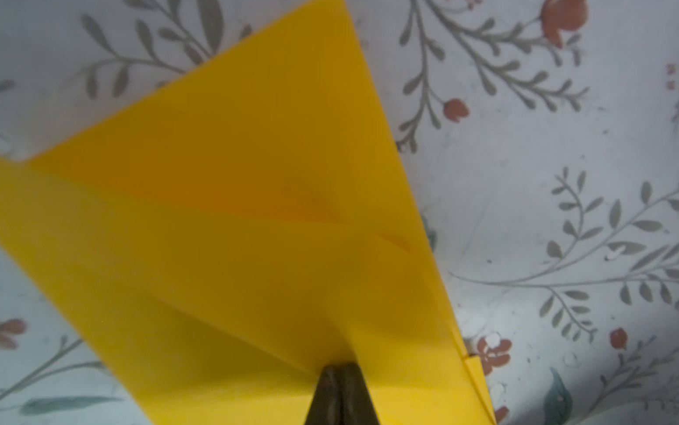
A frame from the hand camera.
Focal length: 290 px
depth at the point at (676, 198): 8.5 centimetres
the point at (660, 36) z distance from camera: 7.0 centimetres
the point at (209, 303) camera range: 8.1 centimetres
closer one (the point at (432, 144), the point at (381, 390)): The point at (432, 144)
the point at (572, 91) z-depth: 7.3 centimetres
